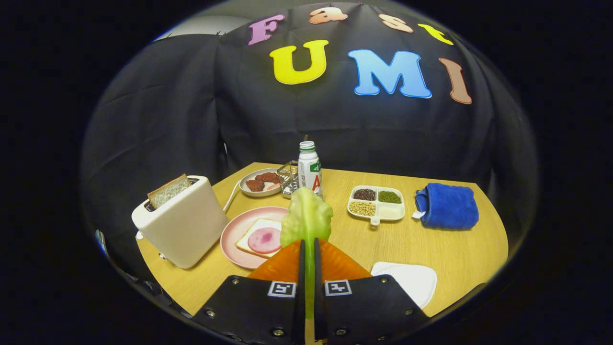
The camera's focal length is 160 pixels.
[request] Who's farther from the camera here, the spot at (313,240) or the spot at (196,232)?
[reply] the spot at (196,232)
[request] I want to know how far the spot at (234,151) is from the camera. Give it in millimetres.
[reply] 936 millimetres
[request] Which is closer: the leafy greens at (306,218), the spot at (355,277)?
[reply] the spot at (355,277)
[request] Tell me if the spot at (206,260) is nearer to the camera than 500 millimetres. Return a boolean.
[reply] true
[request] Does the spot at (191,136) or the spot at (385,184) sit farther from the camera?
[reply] the spot at (191,136)
